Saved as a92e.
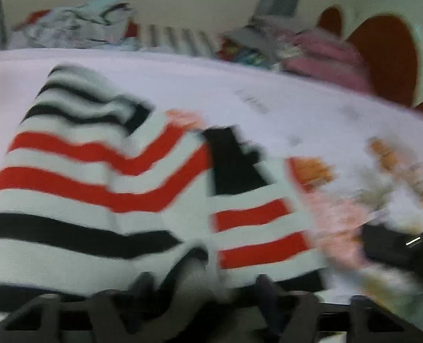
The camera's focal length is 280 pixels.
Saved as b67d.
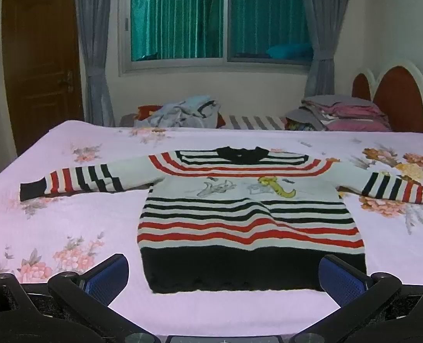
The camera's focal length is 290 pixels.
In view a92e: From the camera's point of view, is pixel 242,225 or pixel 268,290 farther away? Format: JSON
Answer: {"value": "pixel 242,225"}
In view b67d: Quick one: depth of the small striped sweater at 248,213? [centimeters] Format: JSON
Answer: {"value_cm": 57.2}
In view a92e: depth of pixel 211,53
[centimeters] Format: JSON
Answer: {"value_cm": 137.1}
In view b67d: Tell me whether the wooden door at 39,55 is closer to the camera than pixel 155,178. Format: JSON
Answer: {"value": false}
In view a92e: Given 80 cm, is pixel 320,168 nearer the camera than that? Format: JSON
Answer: {"value": true}
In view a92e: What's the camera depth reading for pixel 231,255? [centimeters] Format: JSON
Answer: {"value_cm": 20.2}
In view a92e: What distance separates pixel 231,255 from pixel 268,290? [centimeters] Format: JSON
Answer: {"value_cm": 8.8}
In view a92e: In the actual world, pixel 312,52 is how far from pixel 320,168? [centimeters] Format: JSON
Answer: {"value_cm": 81.6}
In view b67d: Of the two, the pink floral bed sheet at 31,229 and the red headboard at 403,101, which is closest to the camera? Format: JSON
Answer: {"value": "pink floral bed sheet"}
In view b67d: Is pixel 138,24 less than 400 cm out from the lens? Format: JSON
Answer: {"value": true}
